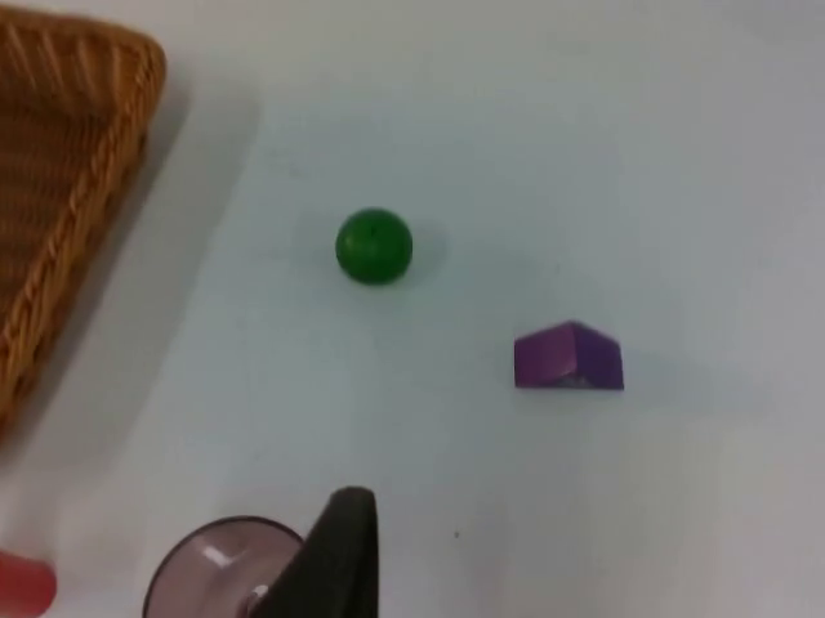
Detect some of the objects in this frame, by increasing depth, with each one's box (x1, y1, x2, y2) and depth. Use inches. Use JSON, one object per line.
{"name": "purple triangular block", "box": [514, 322, 624, 390], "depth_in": 16.1}
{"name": "green ball", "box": [335, 209, 412, 285], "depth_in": 17.2}
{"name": "brown wicker basket", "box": [0, 6, 165, 435], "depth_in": 19.6}

